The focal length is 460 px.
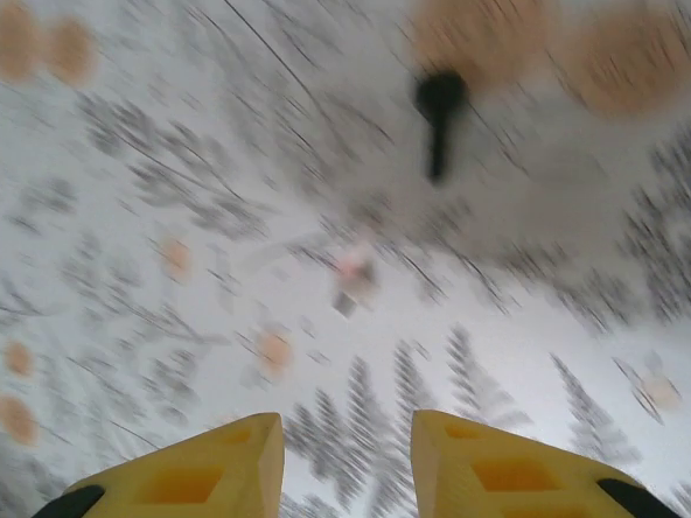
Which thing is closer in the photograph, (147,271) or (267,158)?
(267,158)

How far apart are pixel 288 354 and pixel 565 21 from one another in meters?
0.139

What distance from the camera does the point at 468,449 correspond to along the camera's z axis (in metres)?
0.072

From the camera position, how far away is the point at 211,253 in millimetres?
182

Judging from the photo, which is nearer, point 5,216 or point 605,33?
point 605,33

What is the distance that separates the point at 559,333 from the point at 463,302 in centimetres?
2.9

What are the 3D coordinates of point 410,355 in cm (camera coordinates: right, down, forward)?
(2.2, 3.2, 15.4)

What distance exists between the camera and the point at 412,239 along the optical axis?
14.8 cm

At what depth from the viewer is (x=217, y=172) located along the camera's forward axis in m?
0.176

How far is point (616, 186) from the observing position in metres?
0.123

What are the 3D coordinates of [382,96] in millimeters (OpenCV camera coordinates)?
(12, -52, 146)

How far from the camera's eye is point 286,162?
0.163 m

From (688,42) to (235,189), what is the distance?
144 millimetres

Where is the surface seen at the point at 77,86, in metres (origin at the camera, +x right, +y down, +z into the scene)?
(-0.119, -0.077, 0.200)

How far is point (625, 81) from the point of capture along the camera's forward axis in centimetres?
11.9

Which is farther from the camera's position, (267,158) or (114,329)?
(114,329)

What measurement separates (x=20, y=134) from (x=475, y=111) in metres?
0.216

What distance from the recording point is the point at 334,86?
0.498ft

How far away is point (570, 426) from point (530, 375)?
19 mm

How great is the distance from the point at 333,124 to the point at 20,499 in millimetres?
288

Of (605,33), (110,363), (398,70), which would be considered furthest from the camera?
(110,363)

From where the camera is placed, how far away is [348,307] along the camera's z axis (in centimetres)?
16.1

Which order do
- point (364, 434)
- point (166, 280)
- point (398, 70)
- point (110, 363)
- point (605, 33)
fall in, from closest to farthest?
point (605, 33) → point (398, 70) → point (364, 434) → point (166, 280) → point (110, 363)
